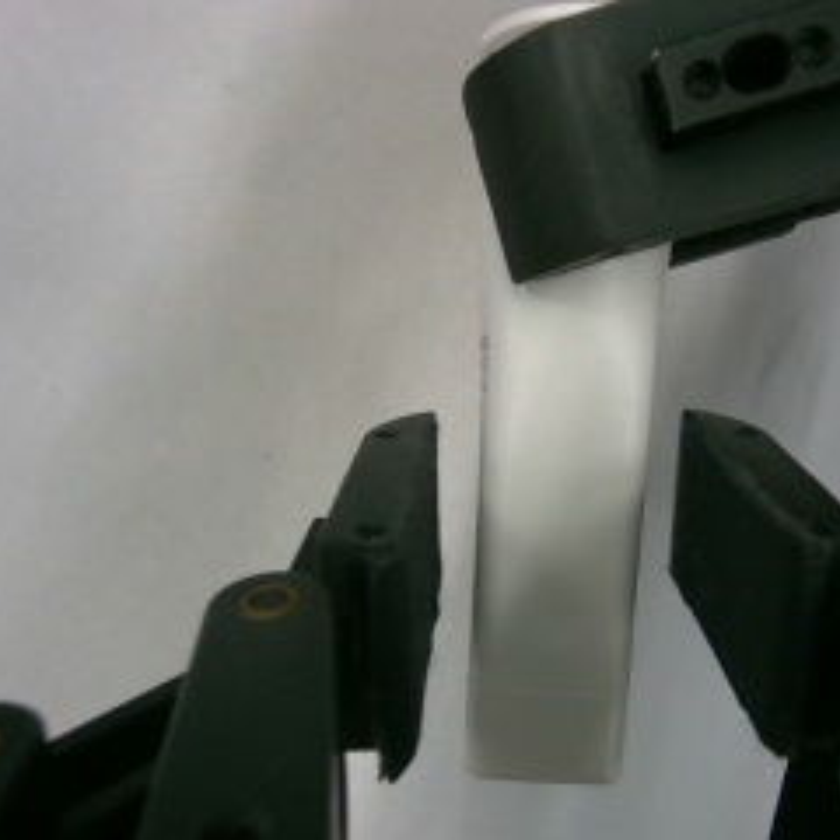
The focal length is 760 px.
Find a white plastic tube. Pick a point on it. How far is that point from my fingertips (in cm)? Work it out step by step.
Where the fingertips would meet: at (561, 470), depth ≈ 11.4 cm
White plastic tube: at (572, 323), depth ≈ 8.5 cm
Ahead = object depth - fingertip depth = 8.5 - 11.4 = -2.9 cm
Right of the fingertips ≈ -0.1 cm
Down from the fingertips ≈ -1.8 cm
Straight-line distance = √(ahead² + right² + down²) = √((-2.9)² + (-0.1)² + (-1.8)²) = 3.4 cm
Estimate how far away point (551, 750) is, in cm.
9.1
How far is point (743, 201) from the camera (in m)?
0.074
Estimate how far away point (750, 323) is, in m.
0.204
